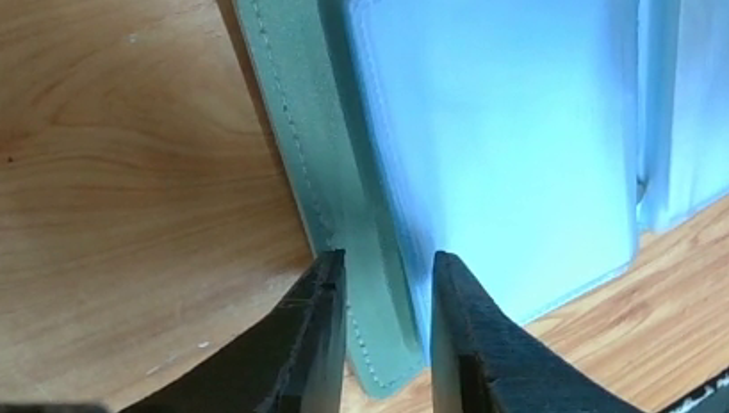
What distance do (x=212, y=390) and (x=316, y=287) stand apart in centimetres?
4.1

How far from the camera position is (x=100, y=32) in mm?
111

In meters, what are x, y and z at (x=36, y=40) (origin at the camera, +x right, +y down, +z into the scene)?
(-0.045, -0.023, 0.108)

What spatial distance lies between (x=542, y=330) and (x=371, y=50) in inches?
4.23

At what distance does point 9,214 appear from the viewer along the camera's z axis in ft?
0.388

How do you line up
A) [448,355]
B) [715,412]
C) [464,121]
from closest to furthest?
[448,355] < [464,121] < [715,412]

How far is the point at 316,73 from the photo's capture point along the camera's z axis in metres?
0.128

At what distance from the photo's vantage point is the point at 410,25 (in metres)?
0.126

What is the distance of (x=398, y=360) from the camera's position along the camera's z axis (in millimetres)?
175

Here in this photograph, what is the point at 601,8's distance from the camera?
0.144 metres

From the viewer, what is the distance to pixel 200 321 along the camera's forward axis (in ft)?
0.479

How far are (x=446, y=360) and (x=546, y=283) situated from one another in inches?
3.26

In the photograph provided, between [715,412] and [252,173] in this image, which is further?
[715,412]

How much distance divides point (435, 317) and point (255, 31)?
0.053m

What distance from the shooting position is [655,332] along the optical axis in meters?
0.233

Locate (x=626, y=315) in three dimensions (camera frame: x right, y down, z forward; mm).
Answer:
(76, 31, 220)

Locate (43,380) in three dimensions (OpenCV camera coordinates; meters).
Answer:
(-0.055, 0.030, 0.136)

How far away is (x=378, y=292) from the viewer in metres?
0.161

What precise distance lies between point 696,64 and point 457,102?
0.202 ft

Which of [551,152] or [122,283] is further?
[551,152]

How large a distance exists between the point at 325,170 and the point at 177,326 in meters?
0.040

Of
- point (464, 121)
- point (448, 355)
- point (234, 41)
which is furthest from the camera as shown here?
point (464, 121)

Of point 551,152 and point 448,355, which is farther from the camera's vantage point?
point 551,152
